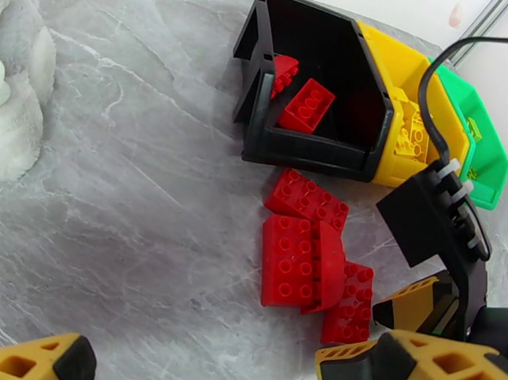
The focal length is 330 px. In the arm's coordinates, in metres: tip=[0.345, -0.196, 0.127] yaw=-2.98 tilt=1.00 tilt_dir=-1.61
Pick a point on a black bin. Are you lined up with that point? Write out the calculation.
Black bin: at (324, 152)
Spot straight below the gripper: (180, 352)
Gap right in the picture: about 0.098 m
Gap up in the picture: about 0.146 m
Picture right, in the arm's axes = (cos(yaw), sin(yaw)) = (cos(-2.98), sin(-2.98)) = (-0.987, -0.161)
Picture up, in the arm's axes = (-sin(yaw), cos(yaw)) = (0.161, -0.987)
Move = gap right * picture right + gap up * picture up = 0.098 * (-0.987, -0.161) + 0.146 * (0.161, -0.987) = (-0.073, -0.160) m
Target = tip + move = (0.345, -0.196) + (-0.073, -0.160) = (0.272, -0.356) m
Length of the move = sqrt((-0.073)^2 + (-0.160)^2) = 0.176 m
Lined up (within 0.02 m)? 0.176 >= 0.02, so no
